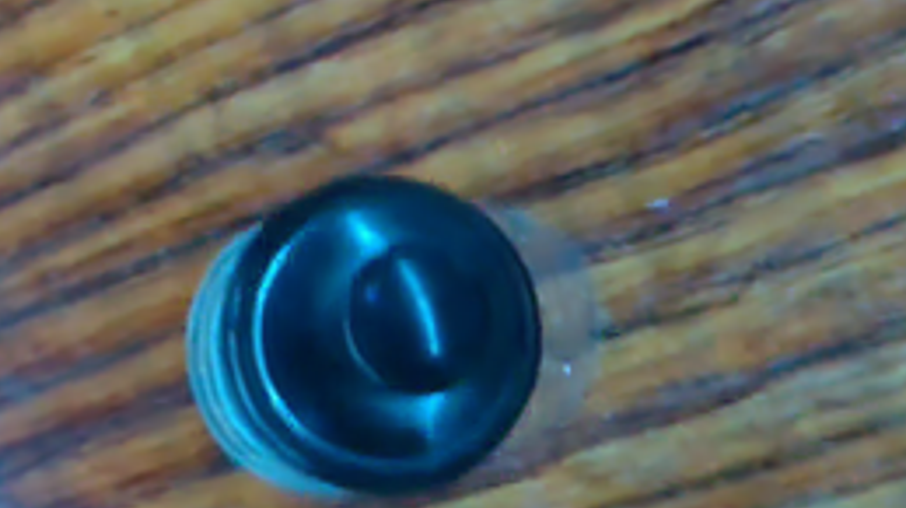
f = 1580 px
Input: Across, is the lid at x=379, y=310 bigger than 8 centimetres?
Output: No.
